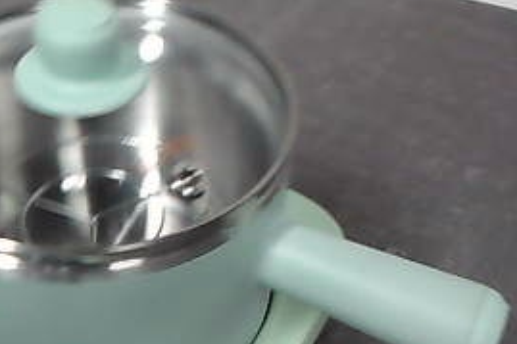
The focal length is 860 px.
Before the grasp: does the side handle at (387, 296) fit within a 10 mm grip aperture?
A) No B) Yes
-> A
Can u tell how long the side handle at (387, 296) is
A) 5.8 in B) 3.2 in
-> B
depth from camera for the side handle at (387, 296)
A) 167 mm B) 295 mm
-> B
